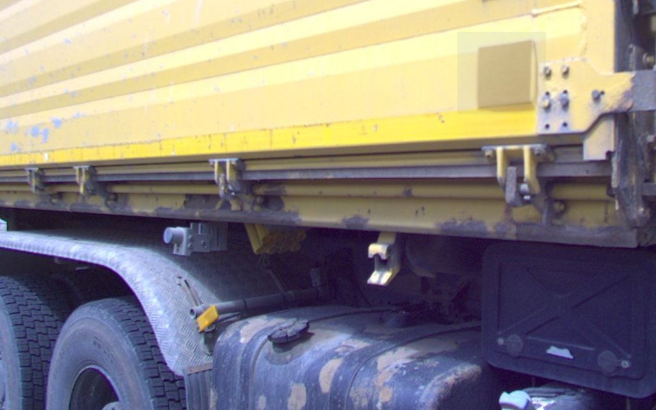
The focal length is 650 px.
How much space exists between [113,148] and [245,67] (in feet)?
2.23

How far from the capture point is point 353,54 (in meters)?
1.87

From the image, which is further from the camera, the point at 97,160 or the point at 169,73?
the point at 97,160

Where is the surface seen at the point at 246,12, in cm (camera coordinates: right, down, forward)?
(-20, -46, 163)

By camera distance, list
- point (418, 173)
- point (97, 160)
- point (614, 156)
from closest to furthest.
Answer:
point (614, 156) → point (418, 173) → point (97, 160)

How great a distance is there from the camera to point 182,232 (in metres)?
2.92

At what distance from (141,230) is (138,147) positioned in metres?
1.13

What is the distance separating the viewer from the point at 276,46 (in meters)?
1.93

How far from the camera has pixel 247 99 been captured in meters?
2.00

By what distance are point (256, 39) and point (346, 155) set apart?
50cm

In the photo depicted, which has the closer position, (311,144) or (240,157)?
(311,144)

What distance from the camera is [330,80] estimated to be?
6.22 feet

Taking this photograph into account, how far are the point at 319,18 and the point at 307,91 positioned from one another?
208 mm

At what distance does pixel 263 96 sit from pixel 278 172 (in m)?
0.42

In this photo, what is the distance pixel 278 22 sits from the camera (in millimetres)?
1940

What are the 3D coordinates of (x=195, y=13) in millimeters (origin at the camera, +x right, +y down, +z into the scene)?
(-327, -468, 1672)

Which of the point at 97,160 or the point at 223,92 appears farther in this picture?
the point at 97,160

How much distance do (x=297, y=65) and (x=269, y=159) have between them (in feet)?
1.00

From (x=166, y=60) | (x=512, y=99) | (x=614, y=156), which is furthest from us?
(x=166, y=60)

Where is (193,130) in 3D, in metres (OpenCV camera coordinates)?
(-0.40, -0.22, 2.02)

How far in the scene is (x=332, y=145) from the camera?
190 centimetres

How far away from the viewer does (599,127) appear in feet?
3.56

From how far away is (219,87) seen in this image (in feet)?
6.67
